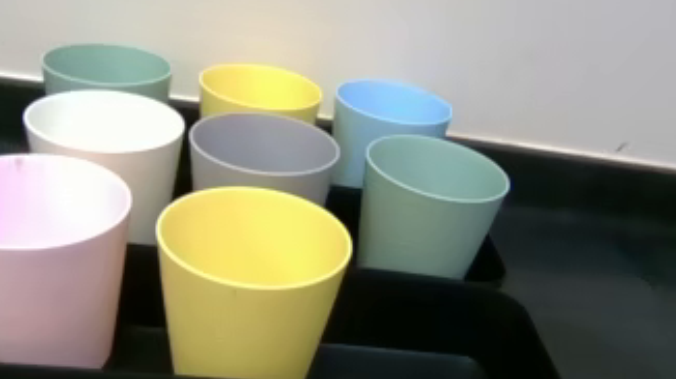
(1) If this photo were printed on thin paper and viewed from the front, which side would the tray @ <453, 363> be on, right or left?
Solution: right
(2) To approach the pink cup @ <25, 212> from the side facing the grey cup @ <264, 150>, do I come in from the left or right, in the camera view?
Solution: right
(3) Which side of centre would the pink cup @ <25, 212> appear on in a copy of this photo wrongly mirrored left-to-right once, left or right?
Solution: right
